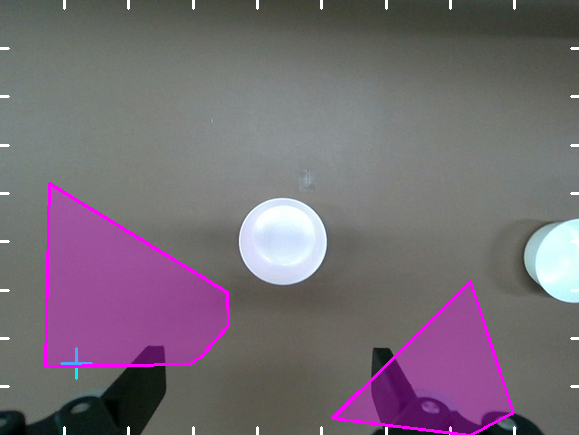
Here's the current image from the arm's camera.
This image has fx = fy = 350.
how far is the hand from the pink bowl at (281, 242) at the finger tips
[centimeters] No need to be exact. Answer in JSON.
{"answer_cm": 36}
